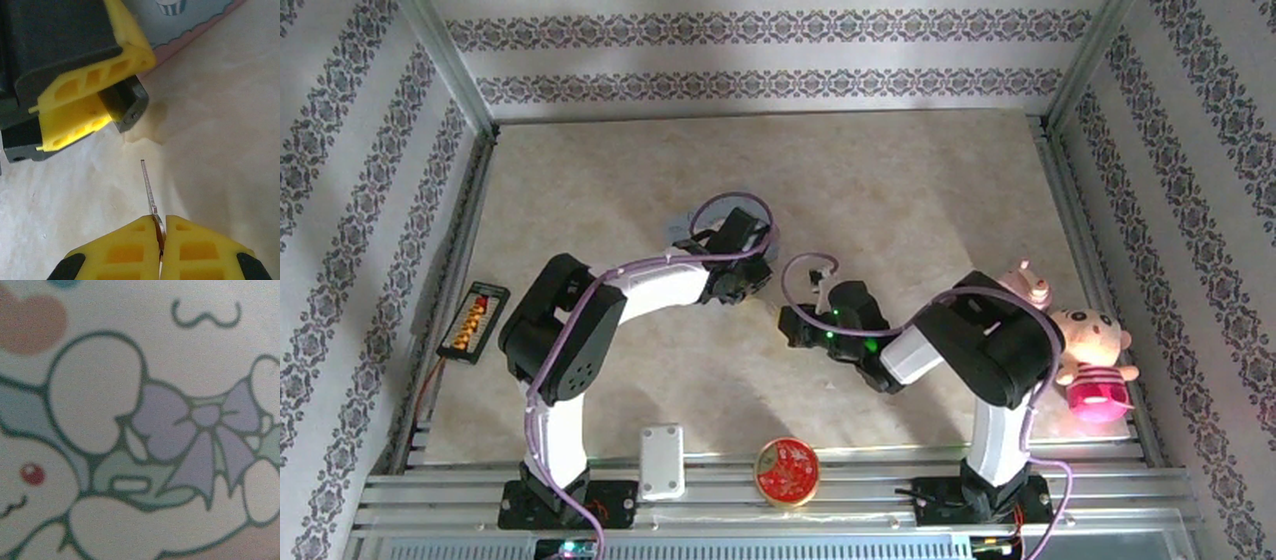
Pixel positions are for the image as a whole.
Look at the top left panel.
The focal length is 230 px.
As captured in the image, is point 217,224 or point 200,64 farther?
point 200,64

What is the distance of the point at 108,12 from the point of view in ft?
0.289

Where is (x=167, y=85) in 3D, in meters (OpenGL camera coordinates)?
(0.017, 0.033, -0.139)

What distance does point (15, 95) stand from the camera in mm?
72

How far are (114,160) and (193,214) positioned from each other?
7.2 centimetres

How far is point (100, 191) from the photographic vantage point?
15.6 cm

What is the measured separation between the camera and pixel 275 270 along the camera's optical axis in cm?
7.1

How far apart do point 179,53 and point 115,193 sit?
0.095 m

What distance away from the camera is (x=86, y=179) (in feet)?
0.566

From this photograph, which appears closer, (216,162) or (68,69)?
(68,69)

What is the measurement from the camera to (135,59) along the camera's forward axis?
3.86 inches

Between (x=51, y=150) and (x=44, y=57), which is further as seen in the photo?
(x=51, y=150)

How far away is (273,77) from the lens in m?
0.092

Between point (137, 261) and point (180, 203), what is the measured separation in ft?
0.149

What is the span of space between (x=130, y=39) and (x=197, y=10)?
5.2 centimetres

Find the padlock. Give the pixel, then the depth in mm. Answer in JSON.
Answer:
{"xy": [125, 104], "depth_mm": 111}

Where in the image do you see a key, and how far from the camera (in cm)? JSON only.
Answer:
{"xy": [149, 189], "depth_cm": 12.0}

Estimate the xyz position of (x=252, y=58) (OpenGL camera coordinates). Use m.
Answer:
(0.052, 0.037, -0.102)

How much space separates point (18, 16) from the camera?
0.235 ft
